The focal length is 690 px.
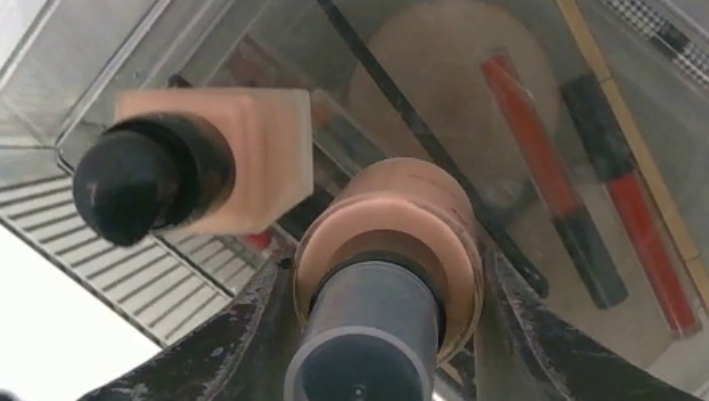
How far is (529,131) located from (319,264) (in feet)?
0.47

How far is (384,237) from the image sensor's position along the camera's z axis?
0.411ft

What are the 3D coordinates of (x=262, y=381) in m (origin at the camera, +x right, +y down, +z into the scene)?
(-0.011, 0.023, 0.087)

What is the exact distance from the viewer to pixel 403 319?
9.7 cm

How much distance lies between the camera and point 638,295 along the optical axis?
25.1cm

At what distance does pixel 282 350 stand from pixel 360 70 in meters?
0.17

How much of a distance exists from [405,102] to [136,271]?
0.377 ft

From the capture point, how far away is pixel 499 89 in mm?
249

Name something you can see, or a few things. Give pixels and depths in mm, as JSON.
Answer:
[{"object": "round tan grey-capped bottle", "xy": [364, 368], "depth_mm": 92}]

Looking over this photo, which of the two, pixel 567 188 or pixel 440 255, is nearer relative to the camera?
pixel 440 255

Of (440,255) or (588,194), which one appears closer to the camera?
(440,255)

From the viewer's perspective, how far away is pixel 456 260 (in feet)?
0.41

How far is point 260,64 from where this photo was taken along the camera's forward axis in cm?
26.4

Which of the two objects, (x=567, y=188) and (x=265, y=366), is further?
(x=567, y=188)

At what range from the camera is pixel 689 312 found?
25.0 cm

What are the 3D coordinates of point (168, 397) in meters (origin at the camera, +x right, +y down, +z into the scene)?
(-0.020, 0.022, 0.077)

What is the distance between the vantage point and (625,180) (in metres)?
0.25

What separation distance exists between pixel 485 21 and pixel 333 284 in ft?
0.55
